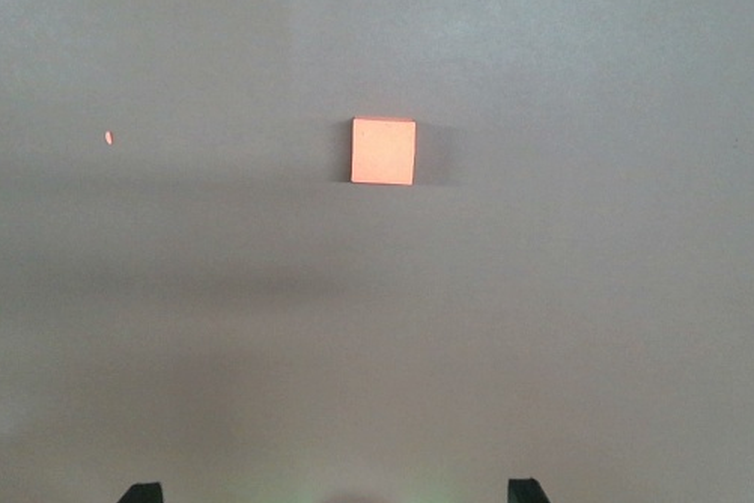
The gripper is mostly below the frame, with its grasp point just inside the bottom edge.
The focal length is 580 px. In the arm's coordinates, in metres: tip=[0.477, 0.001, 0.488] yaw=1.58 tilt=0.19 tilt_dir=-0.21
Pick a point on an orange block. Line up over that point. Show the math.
Orange block: pixel (384, 151)
Where the gripper would land: (380, 194)
Error right in the picture ≈ 0.005 m
Error up in the picture ≈ 0.052 m
Picture right, in the arm's axes = (cos(yaw), sin(yaw)) = (cos(1.58), sin(1.58)) = (-0.009, 1.000)
Picture up, in the arm's axes = (-sin(yaw), cos(yaw)) = (-1.000, -0.009)
Move = error right × picture right + error up × picture up = 0.005 × (-0.009, 1.000) + 0.052 × (-1.000, -0.009) = (-0.052, 0.005) m
New position = tip + move = (0.477, 0.001) + (-0.052, 0.005) = (0.425, 0.006) m
Distance to move = √((-0.052)² + 0.005²) = 0.052 m
Already lined up (within 0.02 m)? 0.052 ≥ 0.02, so no
